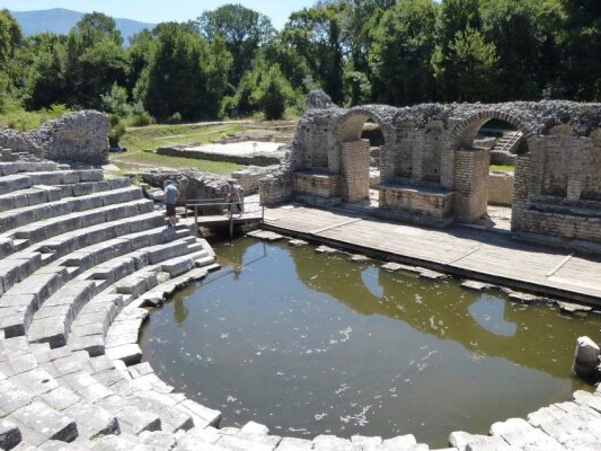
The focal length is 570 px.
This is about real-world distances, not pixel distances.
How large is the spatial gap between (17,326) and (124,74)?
3857cm

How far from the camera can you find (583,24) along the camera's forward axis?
27925mm

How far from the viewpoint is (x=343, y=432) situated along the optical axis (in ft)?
23.9

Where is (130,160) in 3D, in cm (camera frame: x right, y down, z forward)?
(-747, -285, 2534)

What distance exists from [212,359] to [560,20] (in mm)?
27600

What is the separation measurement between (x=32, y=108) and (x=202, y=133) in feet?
38.0

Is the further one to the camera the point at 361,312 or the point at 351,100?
the point at 351,100

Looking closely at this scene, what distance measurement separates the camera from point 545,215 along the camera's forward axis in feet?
44.9

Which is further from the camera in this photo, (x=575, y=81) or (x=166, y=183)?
(x=575, y=81)

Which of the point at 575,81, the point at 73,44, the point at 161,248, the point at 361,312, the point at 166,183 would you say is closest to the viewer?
the point at 361,312

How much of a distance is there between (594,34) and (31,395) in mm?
29167

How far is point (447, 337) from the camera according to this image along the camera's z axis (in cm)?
991

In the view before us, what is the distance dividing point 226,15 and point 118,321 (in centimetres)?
7392

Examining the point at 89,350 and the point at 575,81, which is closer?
the point at 89,350

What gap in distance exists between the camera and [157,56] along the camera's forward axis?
39319mm

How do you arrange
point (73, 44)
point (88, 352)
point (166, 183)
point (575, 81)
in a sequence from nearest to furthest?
point (88, 352) < point (166, 183) < point (575, 81) < point (73, 44)

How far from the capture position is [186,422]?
6861 millimetres

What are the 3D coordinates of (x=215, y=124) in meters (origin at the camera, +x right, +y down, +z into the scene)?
(-5.55, -6.64, 37.75)

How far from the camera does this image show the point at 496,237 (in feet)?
47.3

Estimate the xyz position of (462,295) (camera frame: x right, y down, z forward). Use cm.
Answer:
(332, 144, 1158)

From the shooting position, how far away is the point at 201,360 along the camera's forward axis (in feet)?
29.9

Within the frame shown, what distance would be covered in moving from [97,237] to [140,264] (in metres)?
1.13

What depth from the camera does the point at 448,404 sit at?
25.7ft
